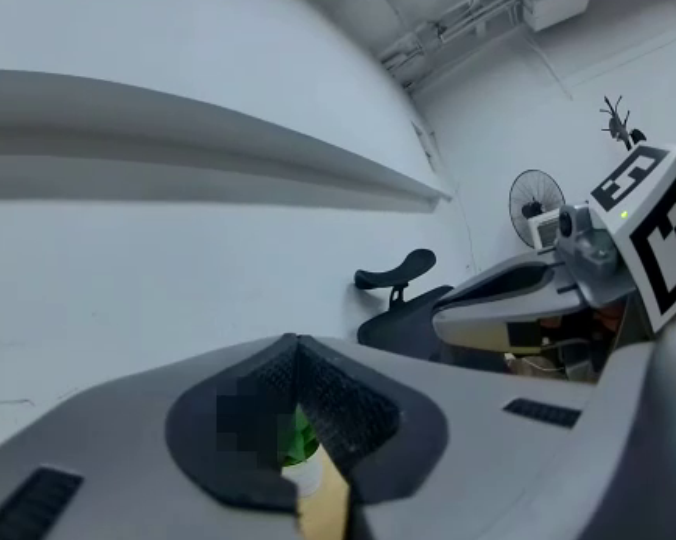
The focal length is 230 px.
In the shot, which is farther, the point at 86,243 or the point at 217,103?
the point at 217,103

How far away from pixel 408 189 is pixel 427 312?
0.981m

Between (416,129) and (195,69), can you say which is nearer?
(195,69)

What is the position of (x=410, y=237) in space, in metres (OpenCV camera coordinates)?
(0.465, -0.198, 1.494)

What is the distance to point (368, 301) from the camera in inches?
37.35

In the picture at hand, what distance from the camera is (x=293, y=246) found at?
0.661 meters

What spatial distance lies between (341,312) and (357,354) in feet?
2.315

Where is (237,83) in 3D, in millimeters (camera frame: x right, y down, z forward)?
(-207, -404, 373)

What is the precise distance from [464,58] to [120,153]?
359.5 cm

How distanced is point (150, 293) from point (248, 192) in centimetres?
34.5

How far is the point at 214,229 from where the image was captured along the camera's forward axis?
0.461 m

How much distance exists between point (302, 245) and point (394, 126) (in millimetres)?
1202

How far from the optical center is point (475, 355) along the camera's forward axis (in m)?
0.155

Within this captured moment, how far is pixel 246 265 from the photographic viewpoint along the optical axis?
0.524 metres

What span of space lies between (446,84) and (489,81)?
550 mm

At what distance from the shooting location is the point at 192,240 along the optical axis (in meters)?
0.418

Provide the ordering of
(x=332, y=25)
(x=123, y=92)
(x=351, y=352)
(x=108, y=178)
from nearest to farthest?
(x=351, y=352), (x=123, y=92), (x=108, y=178), (x=332, y=25)

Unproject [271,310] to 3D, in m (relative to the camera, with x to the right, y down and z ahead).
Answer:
(-0.161, 0.104, 0.570)

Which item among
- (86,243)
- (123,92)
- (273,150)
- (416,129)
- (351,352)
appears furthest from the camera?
(416,129)

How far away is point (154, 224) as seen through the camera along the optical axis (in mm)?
354

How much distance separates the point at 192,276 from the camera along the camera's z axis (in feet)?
1.356

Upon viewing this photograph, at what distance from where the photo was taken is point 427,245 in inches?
67.80

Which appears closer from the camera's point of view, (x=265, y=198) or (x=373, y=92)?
(x=265, y=198)
